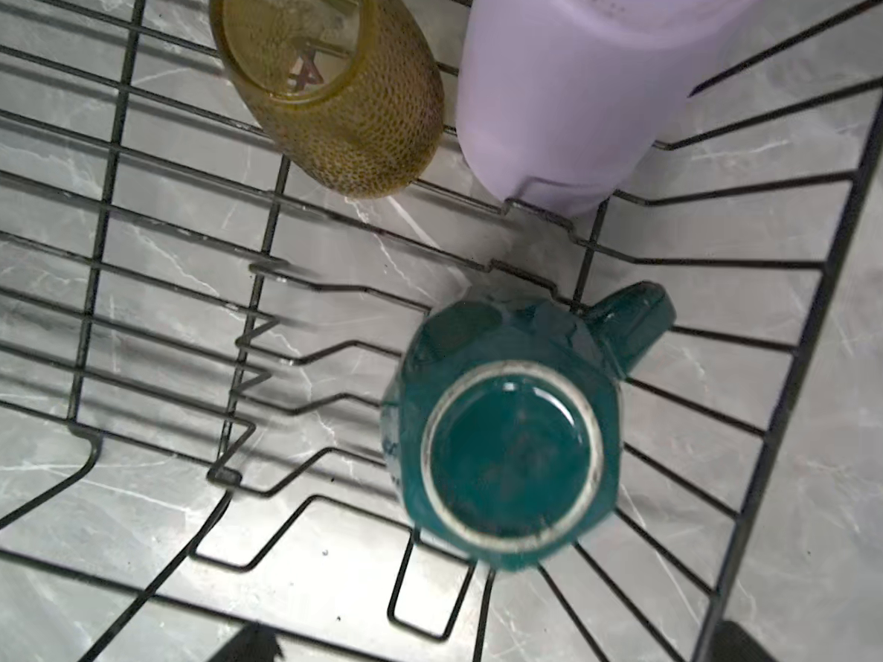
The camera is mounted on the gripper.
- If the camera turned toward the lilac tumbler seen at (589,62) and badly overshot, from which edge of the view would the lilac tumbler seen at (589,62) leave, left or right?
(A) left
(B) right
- A
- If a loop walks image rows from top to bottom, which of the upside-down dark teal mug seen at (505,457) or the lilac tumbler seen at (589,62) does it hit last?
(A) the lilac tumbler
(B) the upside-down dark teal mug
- B
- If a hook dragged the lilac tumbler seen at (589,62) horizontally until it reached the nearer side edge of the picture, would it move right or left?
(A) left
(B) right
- B
